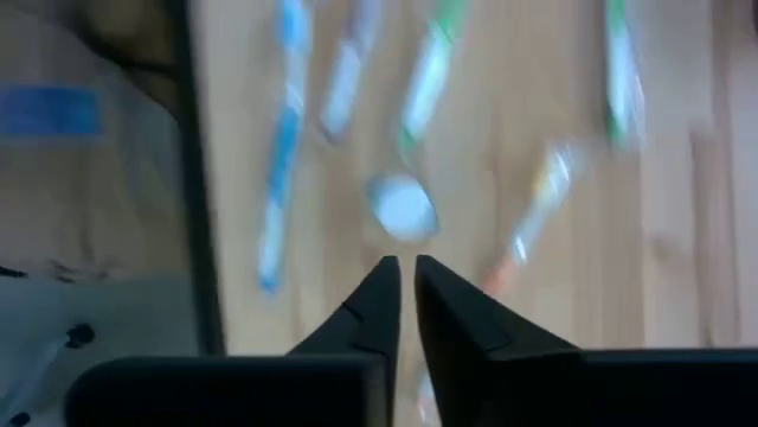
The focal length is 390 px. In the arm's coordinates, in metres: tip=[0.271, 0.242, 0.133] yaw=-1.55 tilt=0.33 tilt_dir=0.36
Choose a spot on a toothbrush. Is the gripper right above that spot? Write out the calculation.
Toothbrush: pixel (296, 24)
Where the gripper would land: (419, 228)
Error right in the picture ≈ -0.078 m
Error up in the picture ≈ 0.132 m
Picture right, in the arm's axes = (cos(yaw), sin(yaw)) = (cos(-1.55), sin(-1.55)) = (0.021, -1.000)
Picture up, in the arm's axes = (-sin(yaw), cos(yaw)) = (1.000, 0.021)
Move = error right × picture right + error up × picture up = -0.078 × (0.021, -1.000) + 0.132 × (1.000, 0.021) = (0.130, 0.081) m
New position = tip + move = (0.271, 0.242) + (0.130, 0.081) = (0.401, 0.323) m
Distance to move = √(0.130² + 0.081²) = 0.153 m
Lined up (within 0.02 m)? 0.153 ≥ 0.02, so no
